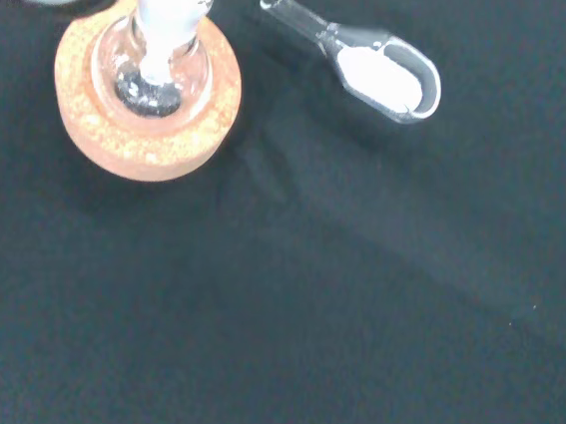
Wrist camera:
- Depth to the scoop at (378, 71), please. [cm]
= 32.5
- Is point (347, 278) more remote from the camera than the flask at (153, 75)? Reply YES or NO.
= YES
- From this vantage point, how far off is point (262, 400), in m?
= 0.282
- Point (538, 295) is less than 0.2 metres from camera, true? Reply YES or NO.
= NO
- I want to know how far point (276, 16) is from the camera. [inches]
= 12.6
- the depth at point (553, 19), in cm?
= 38.2
